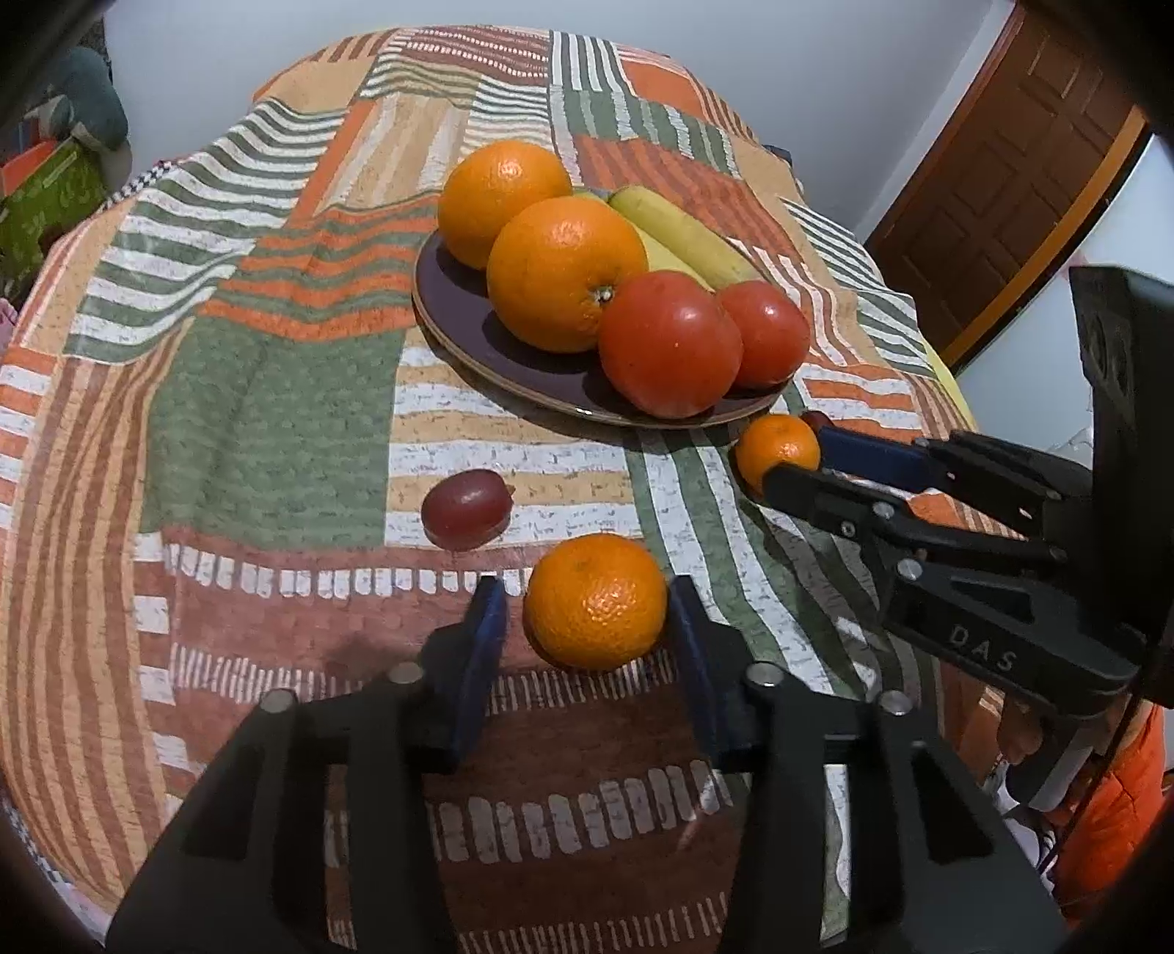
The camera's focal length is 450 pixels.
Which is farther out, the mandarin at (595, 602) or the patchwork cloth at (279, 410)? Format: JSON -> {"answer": "patchwork cloth"}
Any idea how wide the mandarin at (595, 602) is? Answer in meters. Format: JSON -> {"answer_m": 0.037}
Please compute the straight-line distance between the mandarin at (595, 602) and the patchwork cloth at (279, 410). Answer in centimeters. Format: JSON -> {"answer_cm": 13.2}
